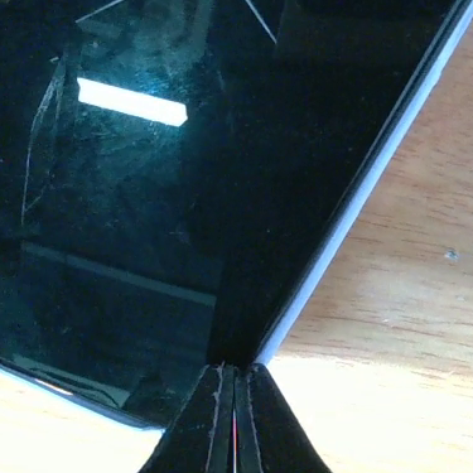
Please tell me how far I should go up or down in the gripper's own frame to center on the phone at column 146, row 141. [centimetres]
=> up: 4.7cm
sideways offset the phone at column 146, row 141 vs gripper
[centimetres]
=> left: 1.4cm
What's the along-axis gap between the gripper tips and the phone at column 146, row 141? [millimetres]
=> 6mm
